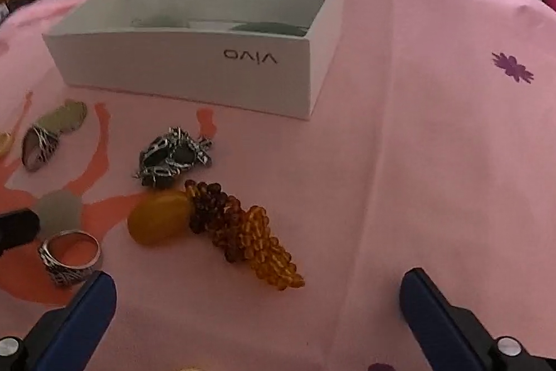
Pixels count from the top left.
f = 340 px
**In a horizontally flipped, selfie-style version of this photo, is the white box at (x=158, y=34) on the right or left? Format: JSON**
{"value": "right"}

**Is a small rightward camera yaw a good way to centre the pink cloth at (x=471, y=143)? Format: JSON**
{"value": "yes"}

